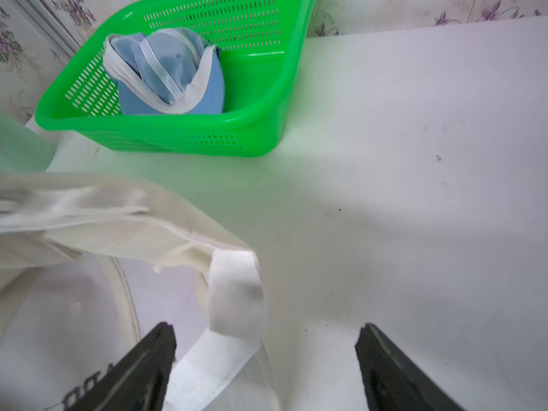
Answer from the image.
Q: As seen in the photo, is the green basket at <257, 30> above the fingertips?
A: Yes.
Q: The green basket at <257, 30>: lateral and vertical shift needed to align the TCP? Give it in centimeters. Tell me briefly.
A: Just 0.9 centimetres left and 15.4 centimetres up.
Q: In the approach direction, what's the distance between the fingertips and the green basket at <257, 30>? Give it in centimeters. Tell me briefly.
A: Approximately 37.7 centimetres.
